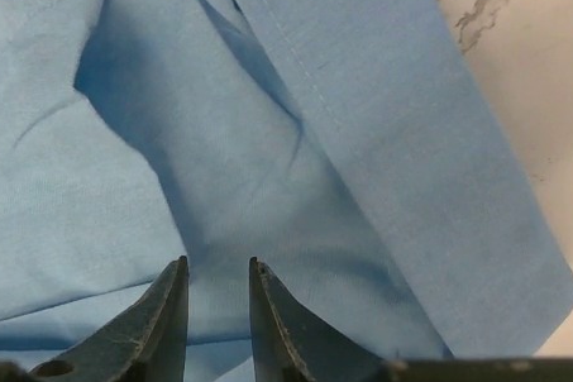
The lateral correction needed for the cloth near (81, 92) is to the left.
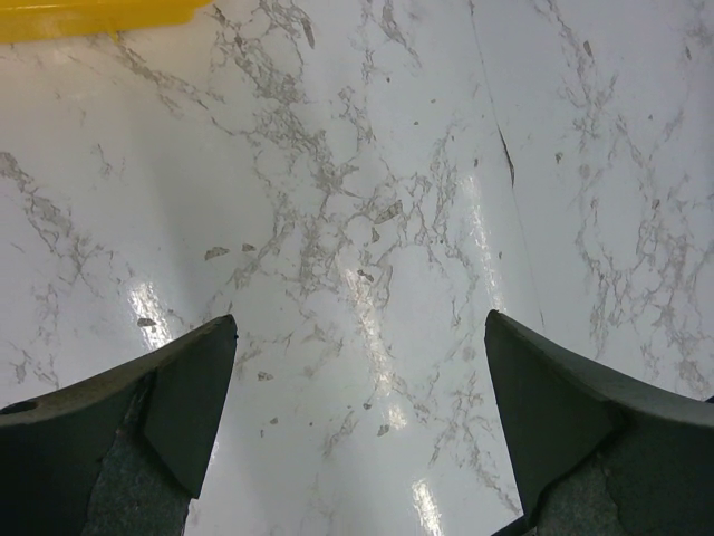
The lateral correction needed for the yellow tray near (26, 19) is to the left.
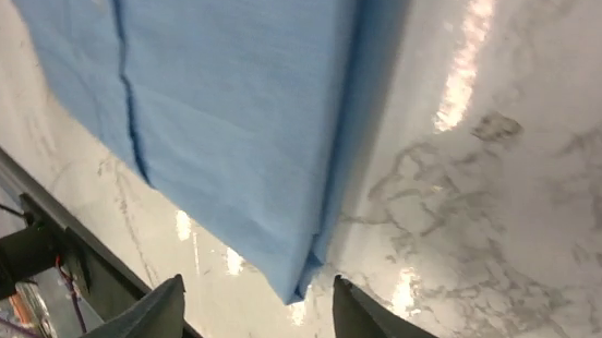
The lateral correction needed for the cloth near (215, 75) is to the left.
